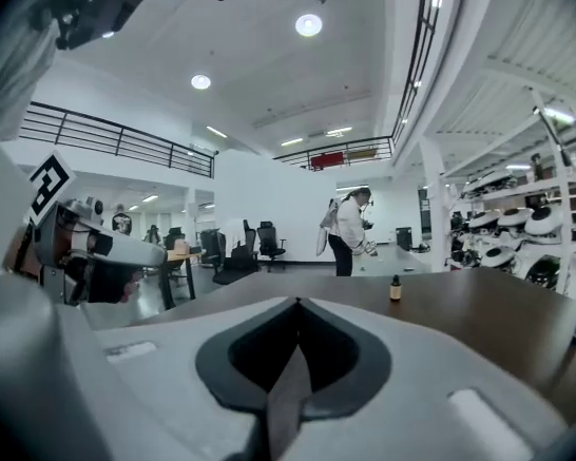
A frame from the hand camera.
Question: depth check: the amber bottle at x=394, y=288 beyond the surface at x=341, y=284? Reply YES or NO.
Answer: NO.

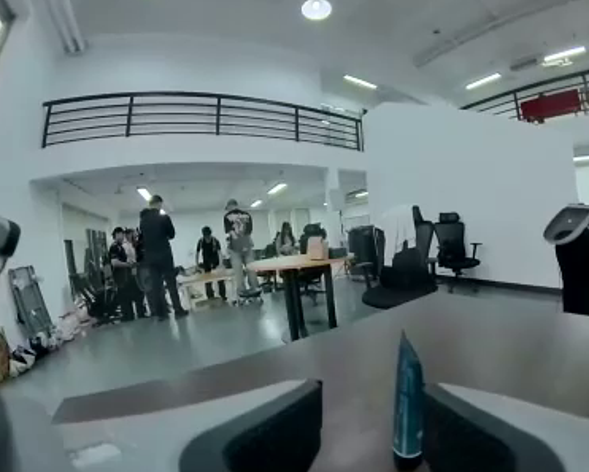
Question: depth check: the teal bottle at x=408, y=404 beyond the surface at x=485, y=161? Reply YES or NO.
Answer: NO.

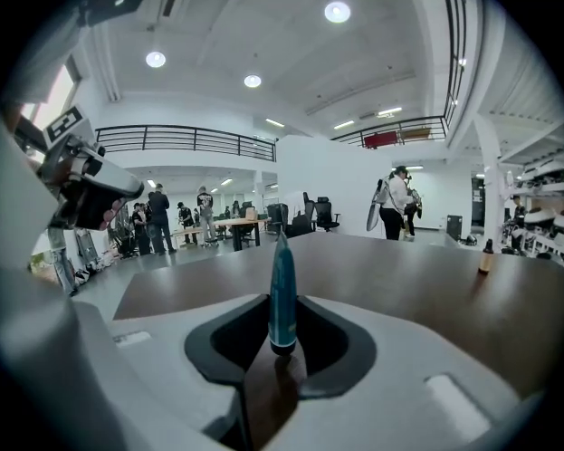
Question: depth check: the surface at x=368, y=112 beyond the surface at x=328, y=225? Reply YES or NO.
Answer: YES.

